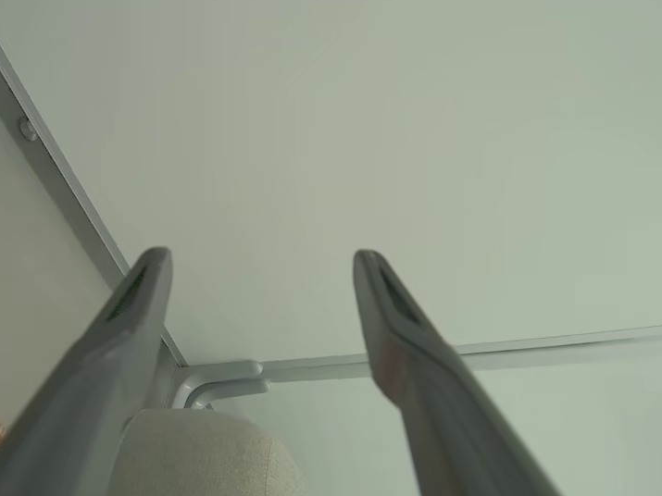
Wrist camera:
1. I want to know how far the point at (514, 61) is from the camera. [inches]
23.6 inches
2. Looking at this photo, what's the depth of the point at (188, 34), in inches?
22.5 inches
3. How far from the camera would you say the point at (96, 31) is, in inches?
22.0 inches
